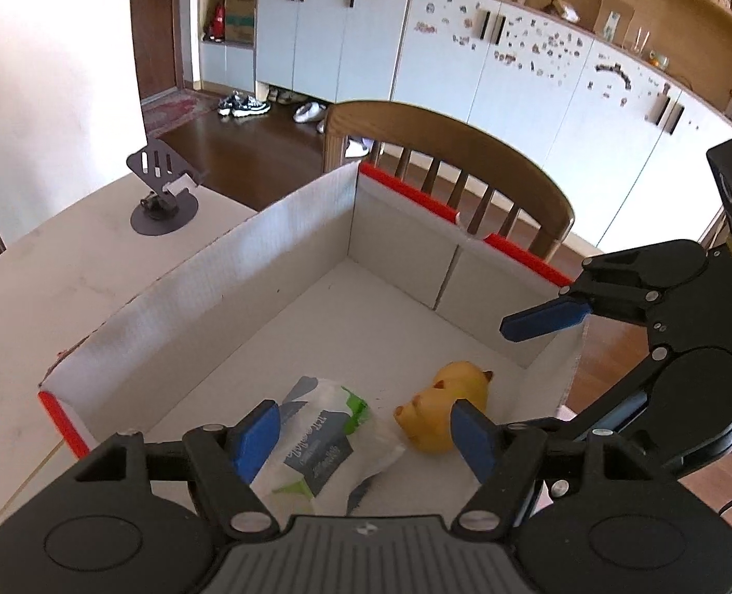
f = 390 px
Along the optical axis, what's the offset from the surface at <601, 184> to the surface at <233, 147>?
(1) 1.5 feet
(2) 0.7 feet
1
What's the camera depth reading for the surface at <680, 204>?
(1) 4.0 feet
(2) 2.5 feet
(3) 1.5 feet
(4) 6.5 feet
1
the depth at the surface at <316, 539>?
(1) 0.3 feet
(2) 0.2 feet
(3) 0.7 feet
(4) 0.4 feet
2
Using depth, how far is the surface at <680, 204> from the surface at <316, 539>?
(1) 1.5 feet
(2) 0.7 feet
(3) 3.0 feet
(4) 6.0 feet
4
What's the 3D distance the surface at <305, 464> to the surface at <377, 61>?
(1) 0.7 feet
(2) 3.0 feet
(3) 6.3 feet
(4) 1.4 feet
3
What distance is the surface at <305, 464> from the camera at?
(1) 0.6 feet
(2) 1.0 feet
1
